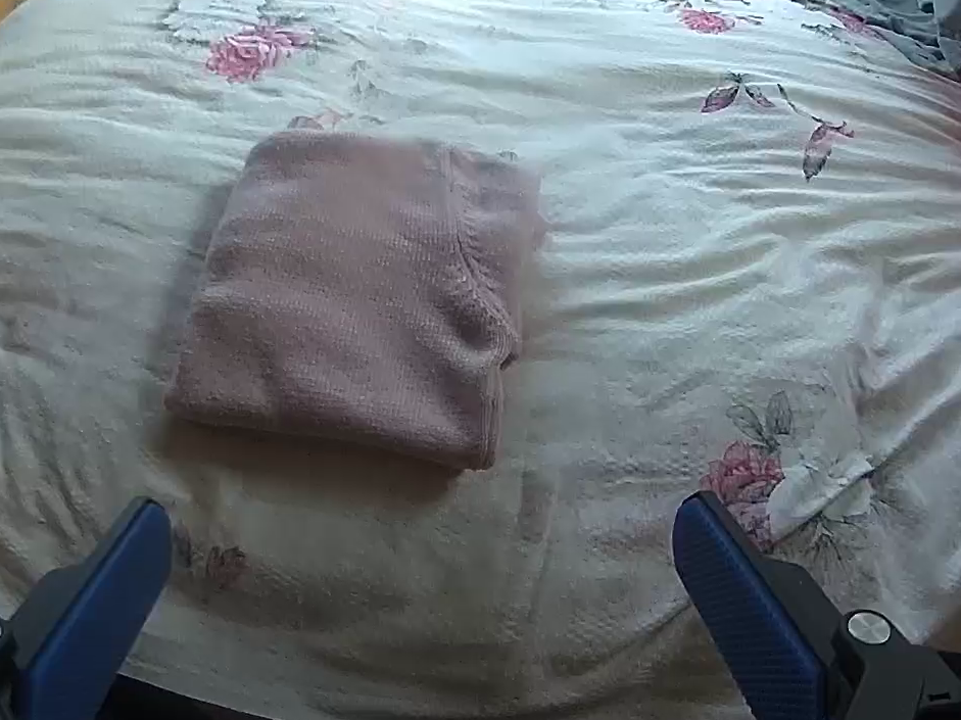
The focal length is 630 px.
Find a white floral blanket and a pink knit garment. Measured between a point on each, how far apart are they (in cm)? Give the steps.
White floral blanket: pixel (799, 298), depth ≈ 44.1 cm
Pink knit garment: pixel (356, 302), depth ≈ 40.4 cm
Gap across the image ≈ 34.6 cm
Depth gap = 44.1 - 40.4 = 3.7 cm
Straight-line distance = sqrt(gap across the image^2 + depth gap^2) = sqrt(34.6^2 + 3.7^2) = 34.8 cm
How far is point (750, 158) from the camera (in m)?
0.549
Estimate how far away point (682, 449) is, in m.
0.380
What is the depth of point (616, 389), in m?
0.404
